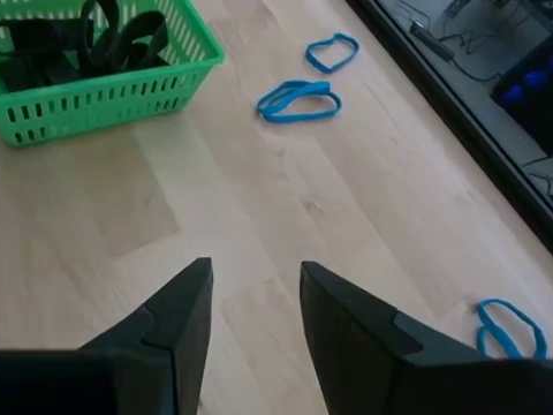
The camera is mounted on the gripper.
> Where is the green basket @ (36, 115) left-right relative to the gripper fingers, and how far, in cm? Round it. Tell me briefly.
I'd say 12 cm left.
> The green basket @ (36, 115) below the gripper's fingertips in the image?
No.
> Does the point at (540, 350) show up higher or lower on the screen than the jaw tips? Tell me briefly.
In the image, the point at (540, 350) appears lower than the jaw tips.
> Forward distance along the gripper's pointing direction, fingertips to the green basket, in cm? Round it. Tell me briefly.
Looks like 12 cm.
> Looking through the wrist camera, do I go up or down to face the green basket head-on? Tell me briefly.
Move up in the image.
